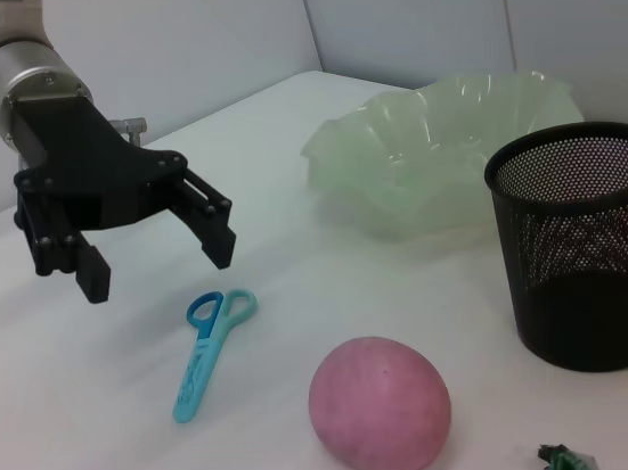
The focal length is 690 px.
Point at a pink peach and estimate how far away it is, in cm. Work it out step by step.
Pixel: (380, 403)
Edges: (315, 375), (445, 440)
Apparent size = sqrt((445 - 315)**2 + (440 - 375)**2) = 145 px
True size ~ 6.7 cm
Depth = focal length * true size / apparent size = 690 * 6.7 / 145 = 31.9 cm
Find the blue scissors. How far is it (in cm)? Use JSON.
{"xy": [208, 347], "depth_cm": 46.0}
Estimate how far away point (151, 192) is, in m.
0.373
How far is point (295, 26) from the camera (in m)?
0.964
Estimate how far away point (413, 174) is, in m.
0.599
